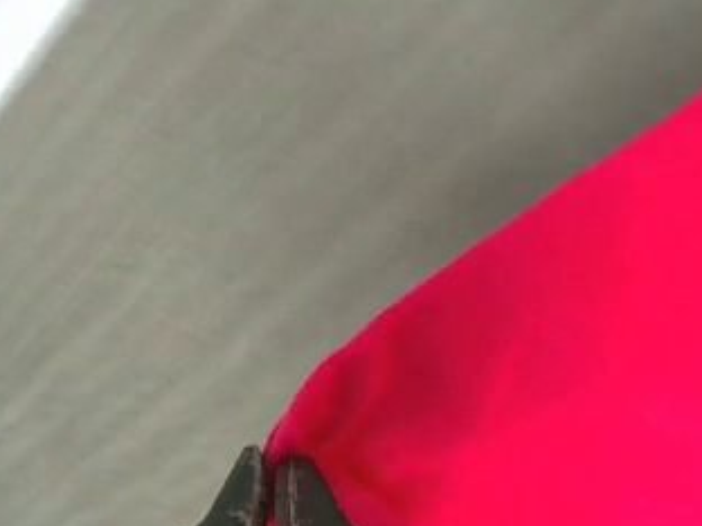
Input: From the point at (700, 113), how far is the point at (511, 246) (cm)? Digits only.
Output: 4.3
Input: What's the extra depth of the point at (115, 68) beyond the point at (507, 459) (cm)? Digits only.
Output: 7.0
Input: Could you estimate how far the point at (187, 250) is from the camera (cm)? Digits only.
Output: 25.6
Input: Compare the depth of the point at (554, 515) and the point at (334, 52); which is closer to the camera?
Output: point at (554, 515)
